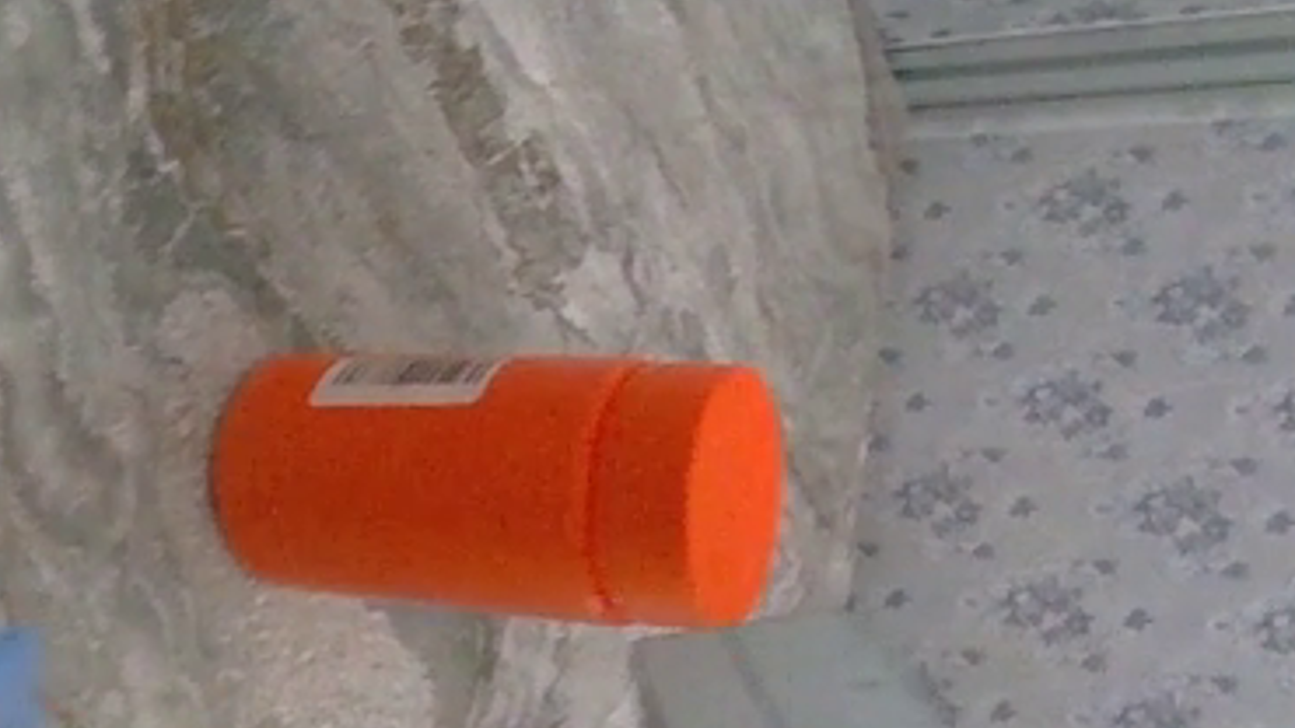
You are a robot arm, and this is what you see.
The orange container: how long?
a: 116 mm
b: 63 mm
a

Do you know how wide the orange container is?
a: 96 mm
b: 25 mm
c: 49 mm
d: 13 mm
c

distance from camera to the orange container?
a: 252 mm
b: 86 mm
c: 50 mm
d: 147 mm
a

